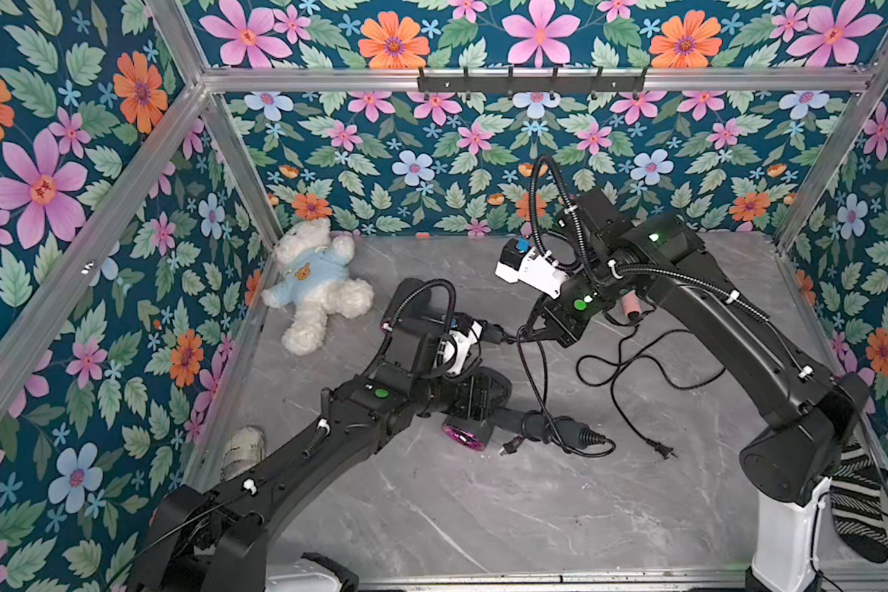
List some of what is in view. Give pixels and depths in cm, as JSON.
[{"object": "white teddy bear blue shirt", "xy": [317, 280], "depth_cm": 105.2}]
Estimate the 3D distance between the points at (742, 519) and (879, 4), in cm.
86.1
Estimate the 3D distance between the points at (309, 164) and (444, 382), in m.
0.624
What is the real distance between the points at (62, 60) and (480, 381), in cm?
68.2
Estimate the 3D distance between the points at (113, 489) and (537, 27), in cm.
96.9
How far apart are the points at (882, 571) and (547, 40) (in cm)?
98.3
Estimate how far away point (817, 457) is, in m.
0.458
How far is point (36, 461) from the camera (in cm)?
65.3
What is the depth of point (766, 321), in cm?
50.4
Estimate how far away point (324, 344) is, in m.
1.022
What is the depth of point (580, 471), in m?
0.890
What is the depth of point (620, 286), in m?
0.568
